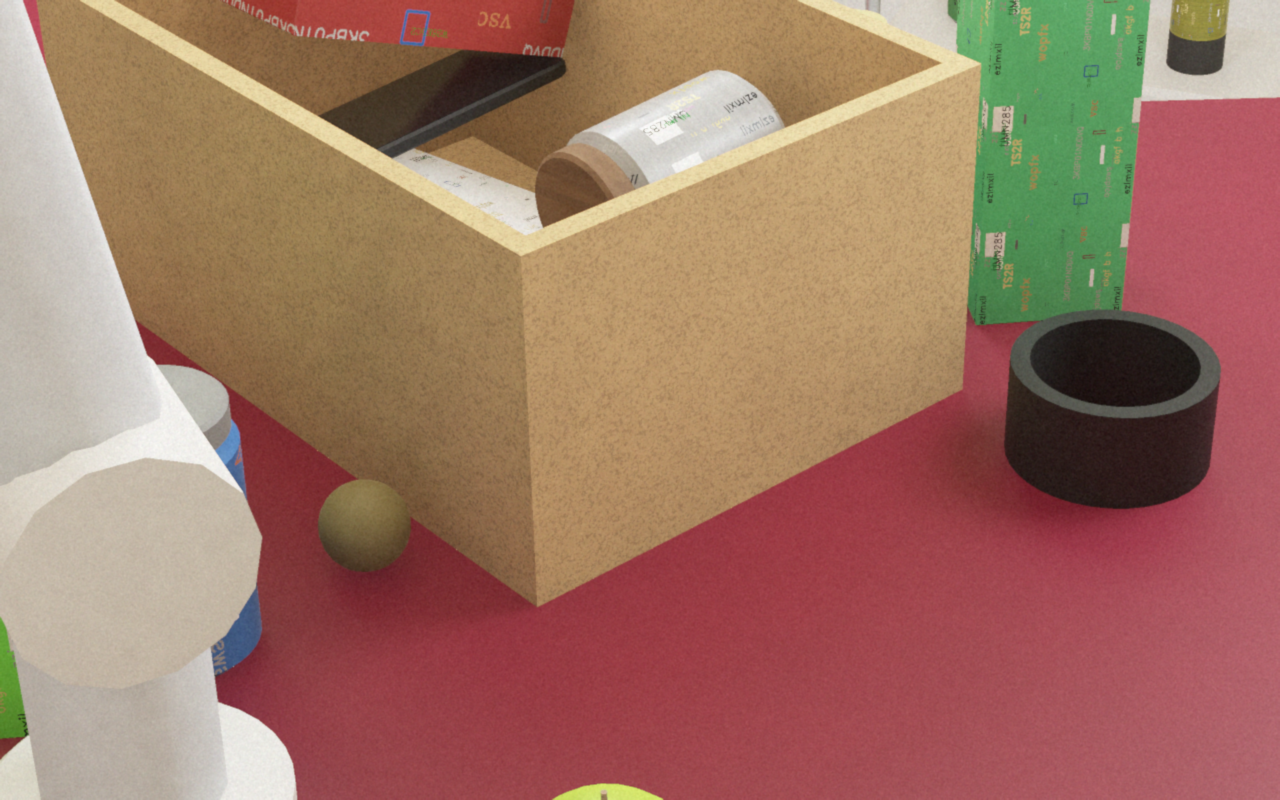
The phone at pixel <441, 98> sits 1.32 m from the camera.
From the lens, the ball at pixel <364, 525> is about 1.11 m away.
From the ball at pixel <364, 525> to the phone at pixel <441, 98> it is 0.29 m.
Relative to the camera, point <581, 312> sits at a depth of 1.06 m.
